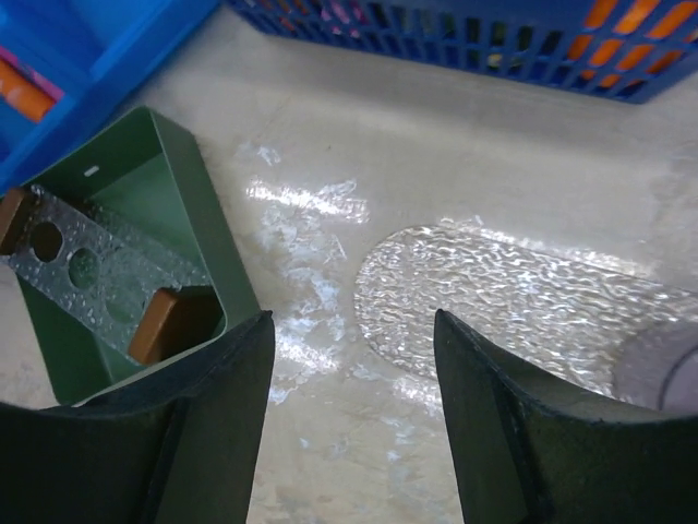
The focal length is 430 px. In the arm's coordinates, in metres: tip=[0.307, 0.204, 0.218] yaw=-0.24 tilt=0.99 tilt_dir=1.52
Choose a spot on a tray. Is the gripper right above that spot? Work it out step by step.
Tray: at (194, 202)
Spot straight below the gripper: (424, 313)
Error right in the picture ≈ -0.180 m
Error up in the picture ≈ 0.090 m
Picture right, in the arm's axes = (cos(yaw), sin(yaw)) = (cos(-0.24), sin(-0.24)) = (0.971, -0.238)
Picture up, in the arm's axes = (-sin(yaw), cos(yaw)) = (0.238, 0.971)
Move = error right · picture right + error up · picture up = -0.180 · (0.971, -0.238) + 0.090 · (0.238, 0.971) = (-0.153, 0.130) m
Target = tip + move = (0.307, 0.204) + (-0.153, 0.130) = (0.154, 0.334) m
Length of the move = √((-0.153)² + 0.130²) = 0.201 m
Lined up (within 0.02 m)? 0.201 ≥ 0.02, so no
